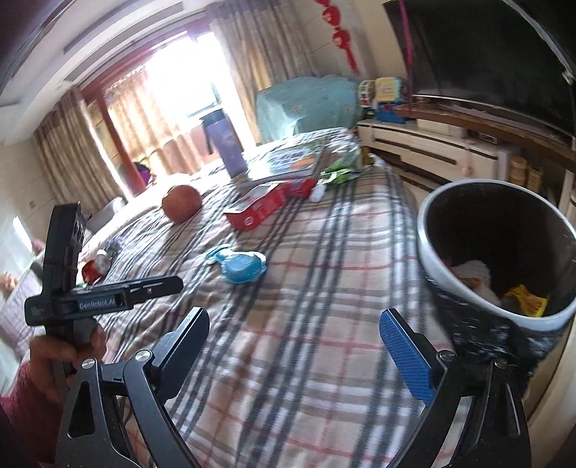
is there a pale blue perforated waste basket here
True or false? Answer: False.
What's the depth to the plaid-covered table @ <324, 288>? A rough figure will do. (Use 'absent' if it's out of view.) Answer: About 19 centimetres.
